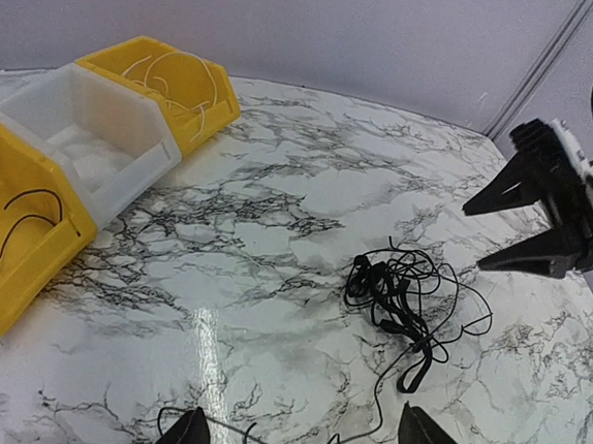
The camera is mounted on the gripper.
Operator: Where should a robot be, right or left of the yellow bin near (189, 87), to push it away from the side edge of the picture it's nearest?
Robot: left
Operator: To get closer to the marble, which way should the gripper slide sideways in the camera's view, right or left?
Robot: left
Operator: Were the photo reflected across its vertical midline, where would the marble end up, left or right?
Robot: right
